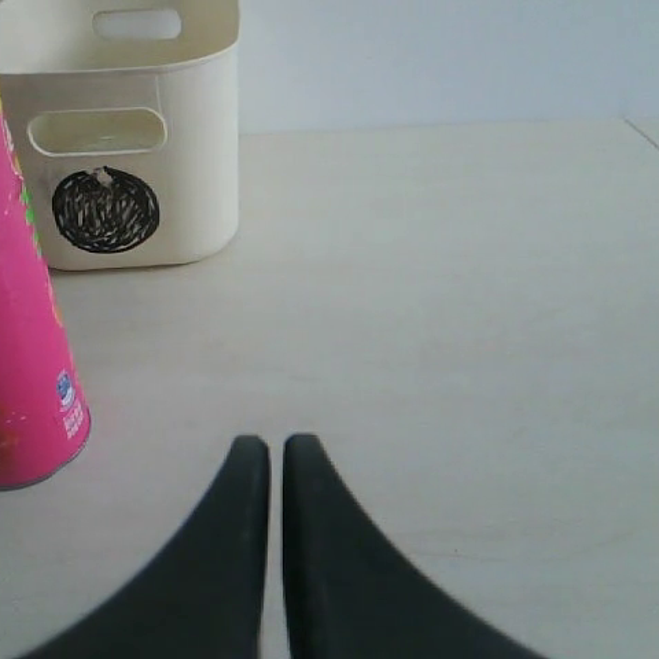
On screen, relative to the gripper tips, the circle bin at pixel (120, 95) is higher.
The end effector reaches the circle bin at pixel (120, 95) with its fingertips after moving 8.9 cm to the left, 4.7 cm up and 30.0 cm forward.
